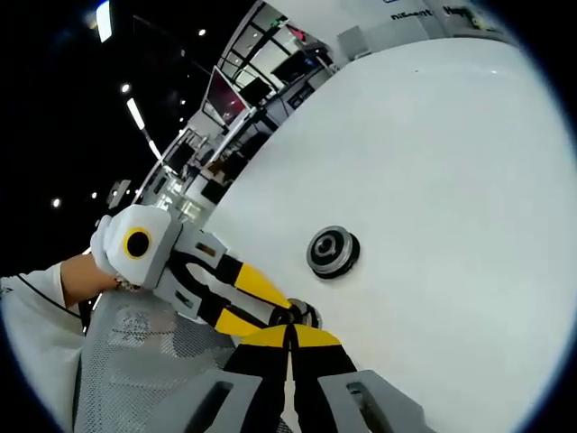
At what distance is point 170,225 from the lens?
0.151m

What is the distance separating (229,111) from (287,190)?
642mm

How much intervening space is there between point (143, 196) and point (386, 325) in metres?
6.031

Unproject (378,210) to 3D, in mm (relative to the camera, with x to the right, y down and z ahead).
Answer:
(77, -18, 154)

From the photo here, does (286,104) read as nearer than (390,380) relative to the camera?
No

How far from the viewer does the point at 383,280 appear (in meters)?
0.120

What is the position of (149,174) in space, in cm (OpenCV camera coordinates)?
(-401.9, -162.7, 416.8)

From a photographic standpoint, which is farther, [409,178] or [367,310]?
[409,178]

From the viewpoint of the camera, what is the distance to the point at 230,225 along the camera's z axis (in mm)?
379

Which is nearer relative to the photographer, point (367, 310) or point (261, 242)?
point (367, 310)

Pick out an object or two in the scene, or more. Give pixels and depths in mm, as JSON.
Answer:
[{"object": "wheel", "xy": [308, 314], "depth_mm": 130}]

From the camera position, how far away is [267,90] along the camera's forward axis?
2.159m

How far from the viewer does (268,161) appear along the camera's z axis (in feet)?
1.465

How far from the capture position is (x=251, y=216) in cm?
33.0

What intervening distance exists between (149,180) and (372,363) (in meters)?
6.010

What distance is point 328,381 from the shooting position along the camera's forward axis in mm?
49

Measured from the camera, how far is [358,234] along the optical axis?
0.512 feet

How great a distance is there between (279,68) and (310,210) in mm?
3367
